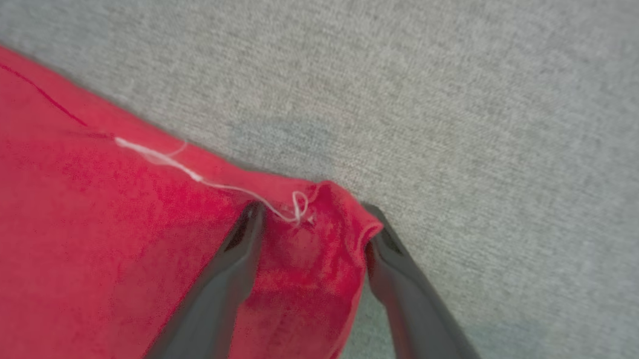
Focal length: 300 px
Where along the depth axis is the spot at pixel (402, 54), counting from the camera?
9.6 cm.
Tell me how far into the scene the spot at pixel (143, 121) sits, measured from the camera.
8.8 cm.
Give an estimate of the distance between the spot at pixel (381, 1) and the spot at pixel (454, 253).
8.4 cm.
